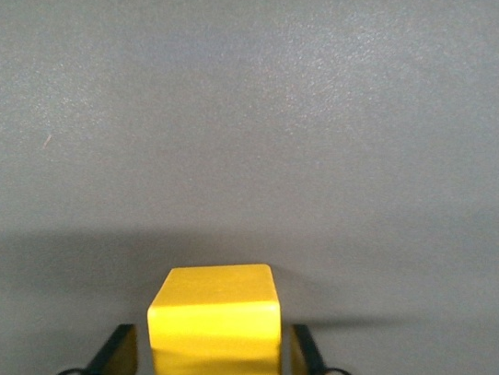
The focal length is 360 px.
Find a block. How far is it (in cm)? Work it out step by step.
Location: (214, 350)
Opposite edges: (150, 346), (282, 339)
Apparent size = √((282 − 150)² + (346 − 339)²) = 132 px
Physical size ≈ 4.9 cm
Depth = focal length × physical size / apparent size = 360 × 4.9 / 132 = 13.4 cm
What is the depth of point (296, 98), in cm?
16.9
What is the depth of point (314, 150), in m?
0.173
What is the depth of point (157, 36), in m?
0.166
